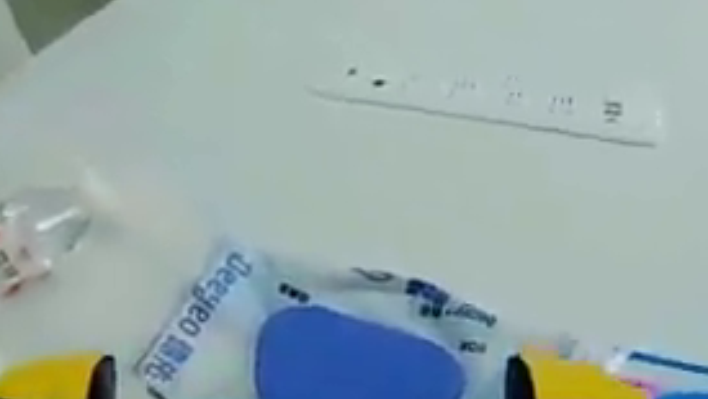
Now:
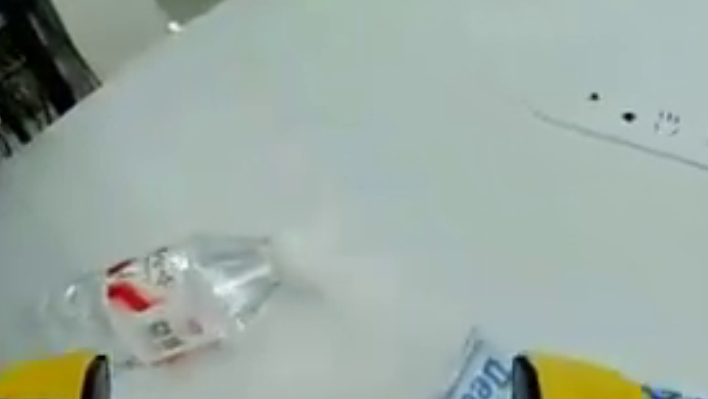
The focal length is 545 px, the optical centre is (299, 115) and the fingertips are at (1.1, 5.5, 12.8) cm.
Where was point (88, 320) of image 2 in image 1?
out of view
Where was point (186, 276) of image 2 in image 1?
[18, 218]
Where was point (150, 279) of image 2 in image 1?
out of view
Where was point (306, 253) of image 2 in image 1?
[116, 204]
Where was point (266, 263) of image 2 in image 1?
[78, 205]
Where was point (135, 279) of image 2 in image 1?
out of view
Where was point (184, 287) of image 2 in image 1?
[15, 225]
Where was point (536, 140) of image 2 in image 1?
[304, 106]
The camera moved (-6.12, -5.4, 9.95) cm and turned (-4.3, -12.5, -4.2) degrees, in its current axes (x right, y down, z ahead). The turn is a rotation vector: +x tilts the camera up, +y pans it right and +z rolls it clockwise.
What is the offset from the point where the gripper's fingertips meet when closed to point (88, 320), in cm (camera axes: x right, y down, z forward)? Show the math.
Same point in image 1: out of view, so can't triangulate
Depth by eye ≈ 26.6 cm
Right of the camera ≈ -11.5 cm
Down from the camera ≈ 11.2 cm
Offset = (right, down, depth) − fingertips = (-11.5, 11.2, 26.6) − (1.1, 5.5, 12.8) = (-12.6, 5.7, 13.8) cm
Would closing now pinch that exact spot? no
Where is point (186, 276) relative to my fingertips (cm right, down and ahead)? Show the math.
Same point in image 1: (18, 218)
Lens distortion: large, but it has little effect on this depth
Corrected for the turn = (18, 218) rotated by (4.3, 12.5, 4.2) degrees = (153, 155)
Parallax in y = 155 − 276 = -121 px
Pixels from centre = 155 − 115 = 40 px
Depth = (focal length × move down − pixels from centre × move ahead) ÷ parallax = (545 × (-5.4) − 40 × 9.95) ÷ (-121) = (-2943 − 398) ÷ (-121) = -3341 ÷ (-121) = 27.6 cm
Right of the camera ≈ -6.0 cm
Down from the camera ≈ 8.6 cm
Offset = (right, down, depth) − fingertips = (-6.0, 8.6, 27.6) − (1.1, 5.5, 12.8) = (-7.1, 3.1, 14.8) cm
Would closing now pinch that exact spot? no
